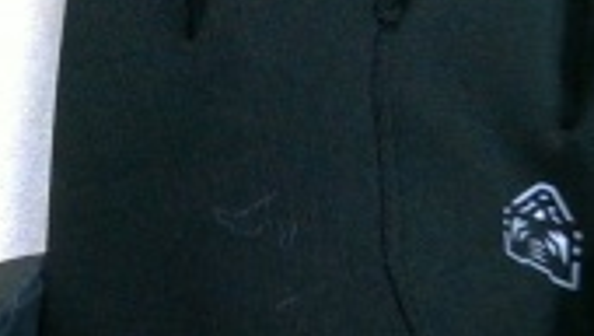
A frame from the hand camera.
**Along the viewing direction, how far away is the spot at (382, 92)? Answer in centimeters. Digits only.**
10.3

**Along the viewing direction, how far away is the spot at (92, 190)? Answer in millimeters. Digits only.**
95

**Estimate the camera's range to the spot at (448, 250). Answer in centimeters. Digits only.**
9.7

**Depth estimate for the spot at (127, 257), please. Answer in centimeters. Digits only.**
9.3

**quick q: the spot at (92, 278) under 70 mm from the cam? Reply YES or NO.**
NO

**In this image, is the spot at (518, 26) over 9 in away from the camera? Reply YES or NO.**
NO

